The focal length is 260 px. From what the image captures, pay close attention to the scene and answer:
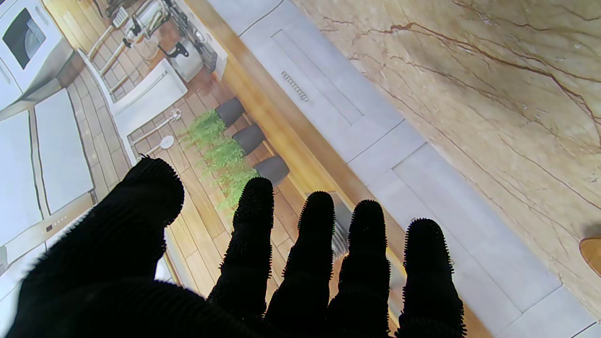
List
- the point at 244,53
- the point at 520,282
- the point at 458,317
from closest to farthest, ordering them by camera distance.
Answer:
the point at 458,317, the point at 520,282, the point at 244,53

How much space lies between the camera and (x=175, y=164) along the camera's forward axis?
19.60 inches

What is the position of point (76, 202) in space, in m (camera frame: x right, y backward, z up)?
(-0.447, -0.522, -0.050)

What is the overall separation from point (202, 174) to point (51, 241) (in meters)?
0.34

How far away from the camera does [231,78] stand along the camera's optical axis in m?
0.53

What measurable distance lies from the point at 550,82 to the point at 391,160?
0.823ft

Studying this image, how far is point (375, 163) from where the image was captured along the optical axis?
1.350ft

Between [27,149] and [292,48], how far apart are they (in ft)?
2.22

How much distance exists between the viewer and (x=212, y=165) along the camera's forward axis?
0.47 metres

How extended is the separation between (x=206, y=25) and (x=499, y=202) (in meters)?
0.62

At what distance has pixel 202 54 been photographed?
552 mm

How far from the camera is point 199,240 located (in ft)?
1.40

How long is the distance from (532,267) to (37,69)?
1147 mm

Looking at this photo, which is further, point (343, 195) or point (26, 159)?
point (26, 159)

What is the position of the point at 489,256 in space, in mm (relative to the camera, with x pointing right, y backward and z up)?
(264, -344, -106)

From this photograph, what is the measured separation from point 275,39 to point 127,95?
370 mm

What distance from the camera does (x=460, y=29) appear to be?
0.19 meters

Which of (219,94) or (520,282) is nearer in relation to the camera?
(520,282)

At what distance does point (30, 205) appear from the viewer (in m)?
0.55

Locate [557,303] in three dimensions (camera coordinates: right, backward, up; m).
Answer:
(0.331, -0.315, -0.158)

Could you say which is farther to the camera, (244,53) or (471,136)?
(244,53)

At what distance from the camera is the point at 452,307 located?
9.5cm

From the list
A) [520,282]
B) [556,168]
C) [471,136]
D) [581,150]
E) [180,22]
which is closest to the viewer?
[581,150]
